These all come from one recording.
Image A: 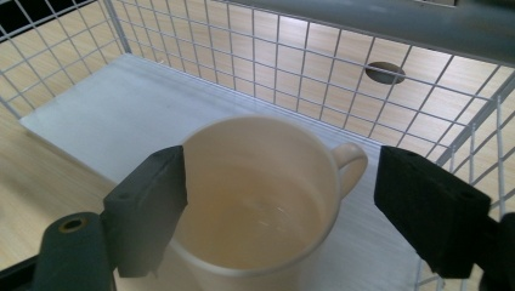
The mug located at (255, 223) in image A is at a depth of 18.9 centimetres.
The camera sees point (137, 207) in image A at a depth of 6.3 centimetres.
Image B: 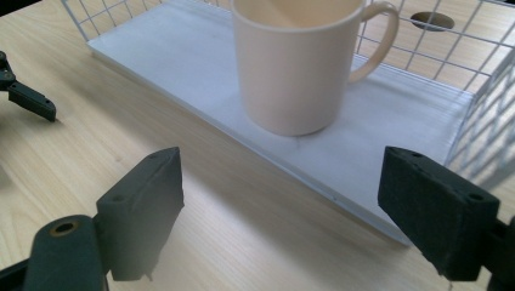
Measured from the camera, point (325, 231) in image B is 17.9 centimetres away.
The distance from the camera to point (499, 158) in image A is 13.9 centimetres.
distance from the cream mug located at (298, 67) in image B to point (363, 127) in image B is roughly 8.8 centimetres
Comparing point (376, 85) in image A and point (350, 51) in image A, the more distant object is point (350, 51) in image A.
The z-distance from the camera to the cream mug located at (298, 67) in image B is 15.8 centimetres.
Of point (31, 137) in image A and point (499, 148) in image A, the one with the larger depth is point (31, 137) in image A.
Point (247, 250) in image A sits 18.0 centimetres from the camera.
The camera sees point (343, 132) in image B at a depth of 21.1 centimetres.
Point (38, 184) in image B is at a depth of 21.7 centimetres.
